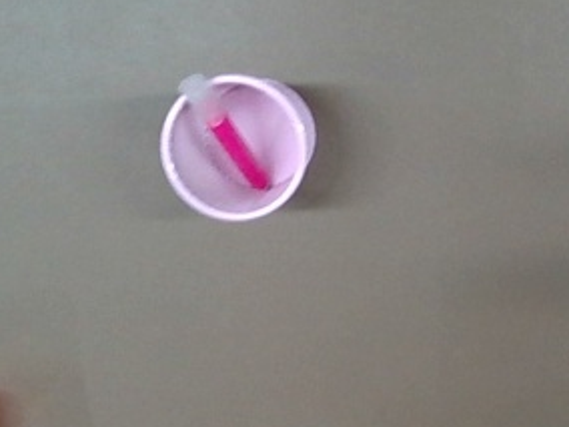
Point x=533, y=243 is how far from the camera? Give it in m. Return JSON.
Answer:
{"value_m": 0.573}
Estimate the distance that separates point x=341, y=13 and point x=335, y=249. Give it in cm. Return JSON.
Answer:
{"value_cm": 17.3}
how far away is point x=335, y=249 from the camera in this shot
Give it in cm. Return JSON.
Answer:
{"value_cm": 59.2}
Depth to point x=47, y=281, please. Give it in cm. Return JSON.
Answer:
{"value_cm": 62.4}
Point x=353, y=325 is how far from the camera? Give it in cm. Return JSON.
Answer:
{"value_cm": 60.1}
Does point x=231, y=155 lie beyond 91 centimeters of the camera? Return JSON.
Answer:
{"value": false}
